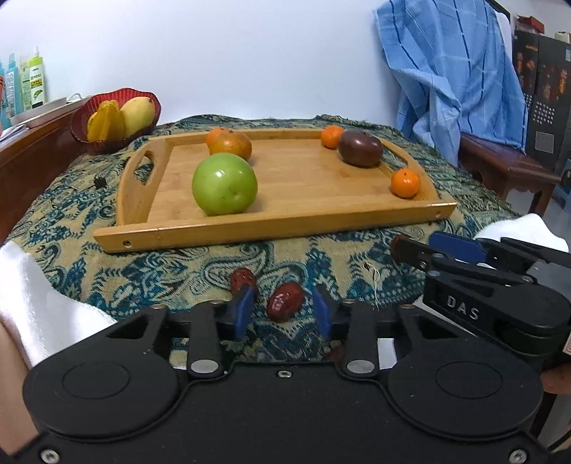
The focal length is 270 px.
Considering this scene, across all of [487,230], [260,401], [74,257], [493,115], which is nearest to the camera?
[260,401]

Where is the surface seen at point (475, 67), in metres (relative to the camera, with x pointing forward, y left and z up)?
(0.641, -0.689, 0.565)

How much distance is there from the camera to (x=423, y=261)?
166 millimetres

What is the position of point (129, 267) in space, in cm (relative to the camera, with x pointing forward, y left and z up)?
(19.6, 13.1, -3.7)

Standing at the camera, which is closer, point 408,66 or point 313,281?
point 313,281

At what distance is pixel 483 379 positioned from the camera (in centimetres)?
4.4

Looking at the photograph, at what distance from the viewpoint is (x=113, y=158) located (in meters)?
0.397

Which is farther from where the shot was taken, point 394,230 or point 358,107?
point 358,107

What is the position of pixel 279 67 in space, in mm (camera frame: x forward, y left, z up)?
(674, 11, 454)

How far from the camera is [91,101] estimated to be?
462mm

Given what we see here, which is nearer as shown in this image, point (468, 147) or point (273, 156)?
point (273, 156)

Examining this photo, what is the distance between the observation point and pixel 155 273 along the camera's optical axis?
19.4 cm

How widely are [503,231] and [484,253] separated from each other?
0.506ft

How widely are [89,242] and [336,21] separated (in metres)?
0.825

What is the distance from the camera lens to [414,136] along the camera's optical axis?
0.785 meters

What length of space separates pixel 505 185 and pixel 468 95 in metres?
0.381

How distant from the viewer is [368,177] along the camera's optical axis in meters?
0.333

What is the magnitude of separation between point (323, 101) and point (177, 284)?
0.742 m

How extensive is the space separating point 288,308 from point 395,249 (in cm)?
9.1

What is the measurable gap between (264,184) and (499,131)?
42.60 inches

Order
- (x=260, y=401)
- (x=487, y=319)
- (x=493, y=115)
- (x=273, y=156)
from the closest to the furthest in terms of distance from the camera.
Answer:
(x=260, y=401), (x=487, y=319), (x=273, y=156), (x=493, y=115)

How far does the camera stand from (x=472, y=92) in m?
0.669

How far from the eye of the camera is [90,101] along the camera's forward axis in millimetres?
461
